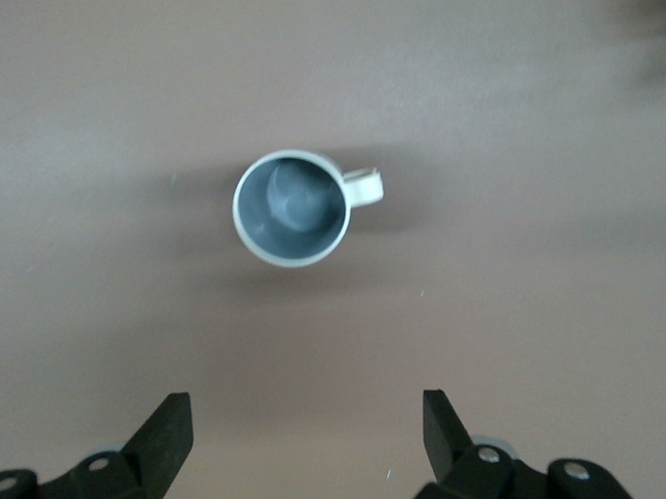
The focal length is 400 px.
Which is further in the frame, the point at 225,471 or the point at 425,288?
the point at 225,471

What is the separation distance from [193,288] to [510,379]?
34.7 cm

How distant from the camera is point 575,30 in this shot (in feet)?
1.100

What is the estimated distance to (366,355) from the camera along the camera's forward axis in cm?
42.6

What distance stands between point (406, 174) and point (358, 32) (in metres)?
0.129

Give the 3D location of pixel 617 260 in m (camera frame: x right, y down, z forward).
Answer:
(0.272, 0.009, 0.385)

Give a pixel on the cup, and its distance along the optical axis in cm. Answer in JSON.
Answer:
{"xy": [290, 208], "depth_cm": 37.7}

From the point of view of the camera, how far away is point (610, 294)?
1.294 ft

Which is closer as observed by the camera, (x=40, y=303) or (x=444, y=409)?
(x=444, y=409)

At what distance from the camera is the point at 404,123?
0.362 m

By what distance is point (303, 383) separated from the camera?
438 mm

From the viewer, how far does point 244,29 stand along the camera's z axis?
1.143 ft

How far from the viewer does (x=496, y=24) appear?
337 millimetres

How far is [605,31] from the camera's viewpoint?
334mm

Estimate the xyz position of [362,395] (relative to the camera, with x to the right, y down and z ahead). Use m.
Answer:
(0.029, 0.158, 0.439)

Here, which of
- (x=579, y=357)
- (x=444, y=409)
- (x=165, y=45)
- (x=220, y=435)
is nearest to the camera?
(x=444, y=409)

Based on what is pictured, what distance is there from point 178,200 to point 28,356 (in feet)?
0.854

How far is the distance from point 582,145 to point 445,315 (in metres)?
0.201
